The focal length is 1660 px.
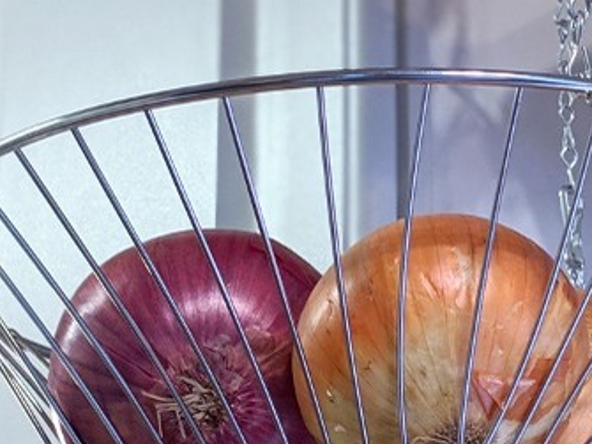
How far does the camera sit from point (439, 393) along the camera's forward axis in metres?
0.46

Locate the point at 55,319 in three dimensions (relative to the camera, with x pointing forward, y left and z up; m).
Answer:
(0.86, 0.12, -0.05)

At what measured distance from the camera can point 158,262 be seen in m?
0.51

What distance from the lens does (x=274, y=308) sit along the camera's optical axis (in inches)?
20.1

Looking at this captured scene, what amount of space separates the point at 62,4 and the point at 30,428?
0.23 meters

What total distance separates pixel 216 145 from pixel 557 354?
39 cm

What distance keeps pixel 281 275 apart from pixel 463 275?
0.25 ft

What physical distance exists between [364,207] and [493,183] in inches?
2.8

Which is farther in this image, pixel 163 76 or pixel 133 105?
pixel 163 76

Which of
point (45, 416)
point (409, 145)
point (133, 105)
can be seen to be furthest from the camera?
point (409, 145)

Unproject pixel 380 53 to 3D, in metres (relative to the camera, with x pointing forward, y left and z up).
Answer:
(0.82, -0.04, 0.08)

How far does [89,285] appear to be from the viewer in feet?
1.73

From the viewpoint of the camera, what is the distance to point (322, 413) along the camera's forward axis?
1.56ft

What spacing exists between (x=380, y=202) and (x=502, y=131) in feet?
0.24

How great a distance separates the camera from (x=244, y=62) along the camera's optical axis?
0.85 meters

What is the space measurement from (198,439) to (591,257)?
342 mm

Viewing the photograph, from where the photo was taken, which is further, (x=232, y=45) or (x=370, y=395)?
(x=232, y=45)

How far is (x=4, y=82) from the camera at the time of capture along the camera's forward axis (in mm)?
935

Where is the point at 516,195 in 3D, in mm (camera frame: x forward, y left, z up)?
(786, -105, 13)

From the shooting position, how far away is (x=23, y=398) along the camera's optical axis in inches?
21.2

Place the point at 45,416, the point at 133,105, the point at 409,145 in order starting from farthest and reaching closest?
the point at 409,145 > the point at 45,416 > the point at 133,105

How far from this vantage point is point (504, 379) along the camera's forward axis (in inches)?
18.0

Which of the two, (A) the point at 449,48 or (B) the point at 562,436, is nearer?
(B) the point at 562,436
